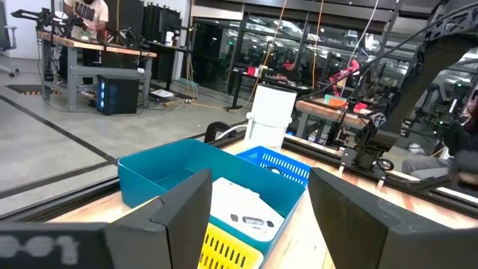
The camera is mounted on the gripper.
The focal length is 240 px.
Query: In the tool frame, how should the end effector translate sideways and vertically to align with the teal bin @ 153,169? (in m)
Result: To line the gripper up with the teal bin @ 153,169 in its own frame, it should move 0.166 meters left and 0.145 meters down.
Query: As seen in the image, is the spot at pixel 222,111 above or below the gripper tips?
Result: In the image, the spot at pixel 222,111 is above the gripper tips.
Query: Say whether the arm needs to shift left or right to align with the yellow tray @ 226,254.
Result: To center on the yellow tray @ 226,254, the arm must translate left.
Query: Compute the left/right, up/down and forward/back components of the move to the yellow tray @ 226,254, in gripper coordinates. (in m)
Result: In the tool frame, the offset from the fingertips to the yellow tray @ 226,254 is 0.026 meters left, 0.162 meters down and 0.114 meters forward.
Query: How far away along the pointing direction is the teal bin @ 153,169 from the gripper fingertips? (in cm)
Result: Counting only the direction the gripper points, the teal bin @ 153,169 is ahead of the jaw tips by 28.7 centimeters.
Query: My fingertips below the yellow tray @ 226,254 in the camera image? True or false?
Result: False.
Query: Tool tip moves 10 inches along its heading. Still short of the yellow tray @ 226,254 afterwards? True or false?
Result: false
